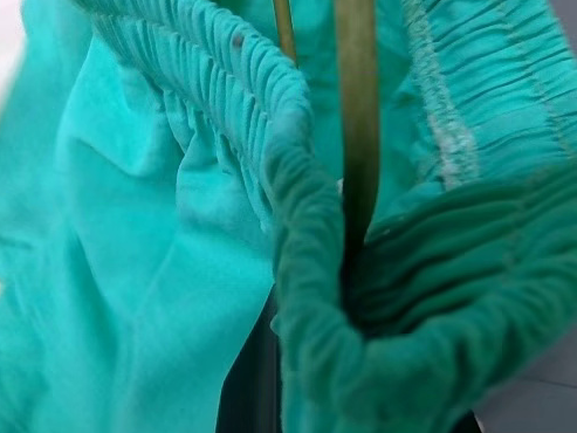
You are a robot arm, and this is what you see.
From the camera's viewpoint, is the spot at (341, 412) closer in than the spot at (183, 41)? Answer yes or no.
yes

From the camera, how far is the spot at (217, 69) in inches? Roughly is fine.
4 inches

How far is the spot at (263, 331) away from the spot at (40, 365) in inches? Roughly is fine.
7 inches

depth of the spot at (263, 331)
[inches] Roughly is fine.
3 inches

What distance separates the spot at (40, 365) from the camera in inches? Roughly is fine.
7 inches

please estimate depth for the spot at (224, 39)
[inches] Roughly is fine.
3 inches

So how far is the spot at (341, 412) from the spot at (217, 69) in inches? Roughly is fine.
3 inches

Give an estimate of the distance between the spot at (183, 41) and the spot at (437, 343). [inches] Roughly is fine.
3 inches

